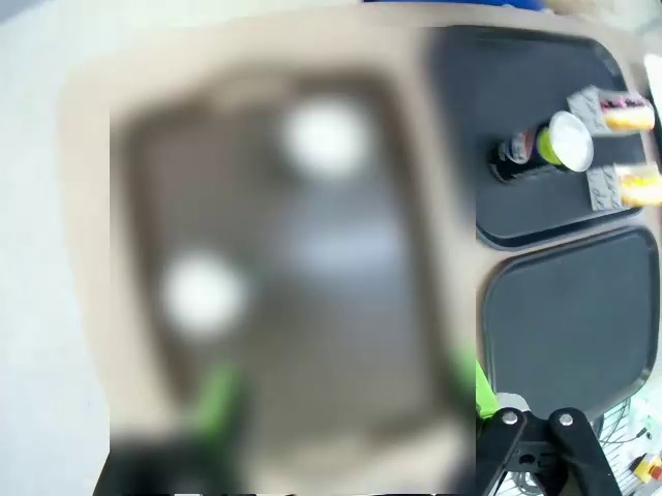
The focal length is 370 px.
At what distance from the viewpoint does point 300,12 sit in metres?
0.34

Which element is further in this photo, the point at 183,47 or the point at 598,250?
the point at 598,250

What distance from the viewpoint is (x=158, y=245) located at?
337mm

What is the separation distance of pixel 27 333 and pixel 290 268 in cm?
32.7

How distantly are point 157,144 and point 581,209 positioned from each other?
0.49 m

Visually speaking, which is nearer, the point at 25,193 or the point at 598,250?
the point at 25,193

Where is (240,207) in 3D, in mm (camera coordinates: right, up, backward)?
(-94, 57, -345)

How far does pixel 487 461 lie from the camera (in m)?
0.08

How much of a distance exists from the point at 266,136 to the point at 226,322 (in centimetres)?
18.6

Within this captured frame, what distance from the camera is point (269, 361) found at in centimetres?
36.1

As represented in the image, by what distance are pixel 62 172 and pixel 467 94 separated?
45.1cm

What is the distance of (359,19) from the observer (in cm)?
34.6

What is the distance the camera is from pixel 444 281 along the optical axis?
381 mm

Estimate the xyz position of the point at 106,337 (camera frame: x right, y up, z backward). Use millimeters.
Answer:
(-246, -75, -339)

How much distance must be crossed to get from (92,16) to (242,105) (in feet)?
0.80

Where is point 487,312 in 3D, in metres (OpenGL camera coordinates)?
(0.165, -0.051, -0.389)

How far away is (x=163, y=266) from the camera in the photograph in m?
0.34

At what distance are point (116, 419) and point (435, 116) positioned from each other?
1.594 ft

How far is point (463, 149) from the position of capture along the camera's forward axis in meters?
0.37

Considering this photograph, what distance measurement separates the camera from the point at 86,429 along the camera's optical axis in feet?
1.13
